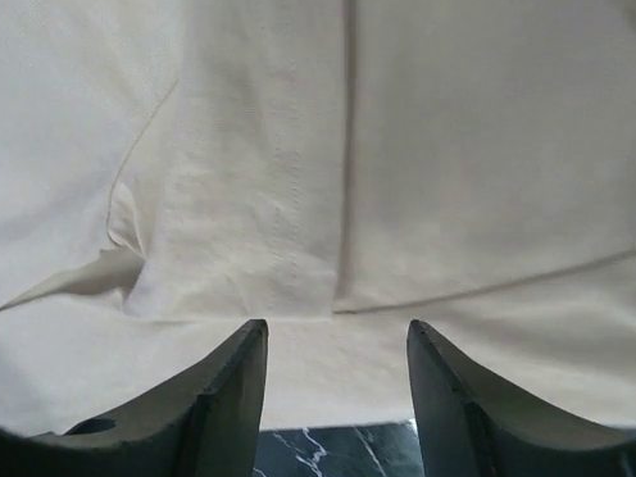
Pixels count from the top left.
Please tell me the depth of pixel column 428, row 133 as seen from the camera. Write numbers in words. Answer: fifteen centimetres
How far is pixel column 290, row 189 away from the tan cloth located at column 466, row 148? Write numbers in words. Answer: six centimetres
Please report the distance between the lens and pixel column 290, row 189. Write numbers in words. Answer: seventeen centimetres
i need the depth for the tan cloth located at column 466, row 148
Write numbers in words. Answer: fifteen centimetres
